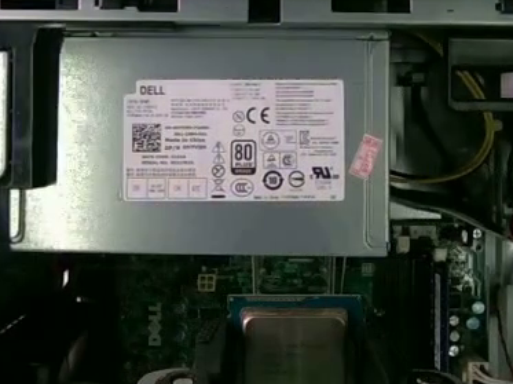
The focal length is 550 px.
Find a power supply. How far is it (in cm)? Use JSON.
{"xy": [224, 141], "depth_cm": 19.2}
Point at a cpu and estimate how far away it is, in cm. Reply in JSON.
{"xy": [295, 365], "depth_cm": 15.0}
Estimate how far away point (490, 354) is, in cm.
33.7
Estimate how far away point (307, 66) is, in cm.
19.2
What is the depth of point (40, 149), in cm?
18.6
